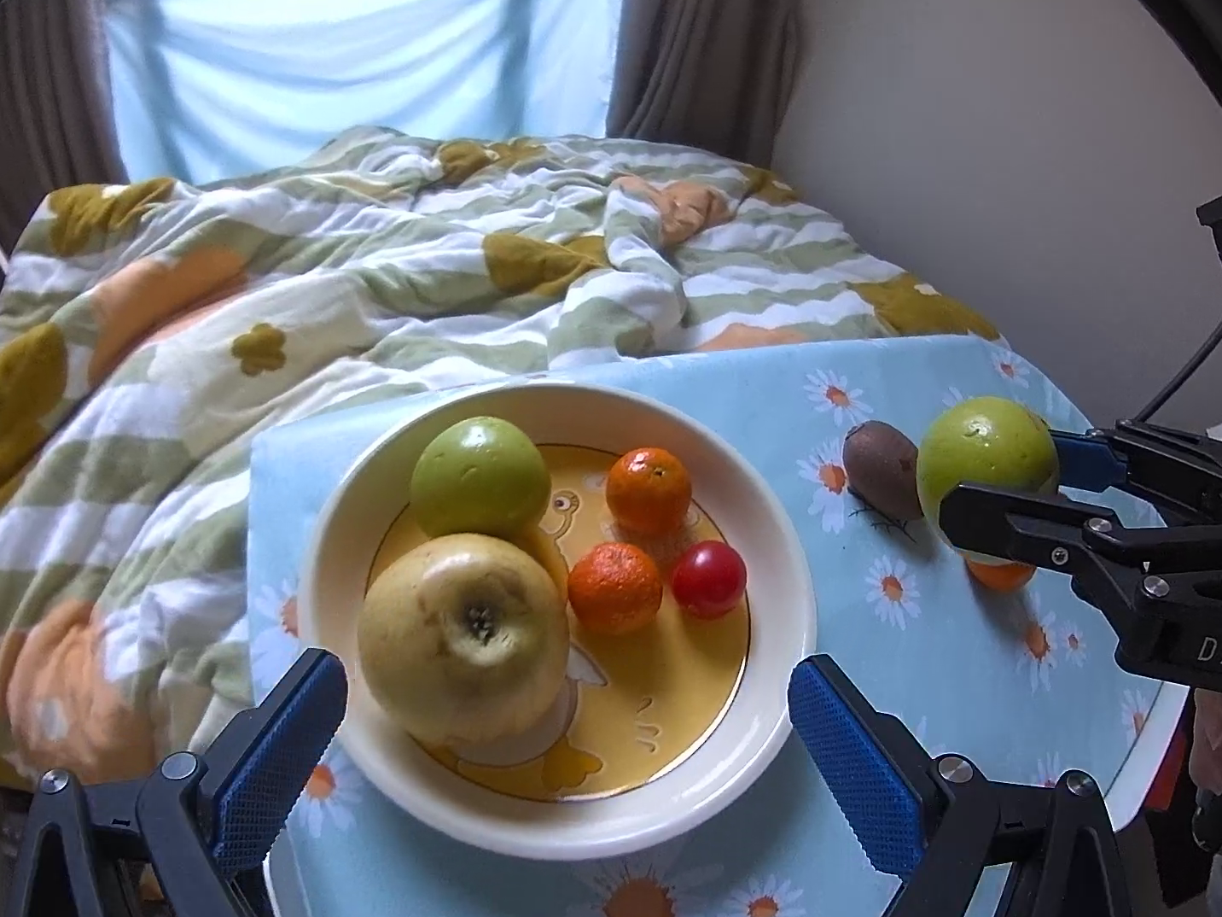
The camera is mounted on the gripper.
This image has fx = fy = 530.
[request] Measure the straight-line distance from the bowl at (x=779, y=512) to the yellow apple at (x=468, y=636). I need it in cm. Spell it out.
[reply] fourteen centimetres
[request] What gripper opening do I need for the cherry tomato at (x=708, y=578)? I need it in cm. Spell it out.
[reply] three centimetres
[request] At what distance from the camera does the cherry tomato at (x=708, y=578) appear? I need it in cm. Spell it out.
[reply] twenty centimetres
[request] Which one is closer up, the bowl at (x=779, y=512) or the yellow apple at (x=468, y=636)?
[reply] the yellow apple
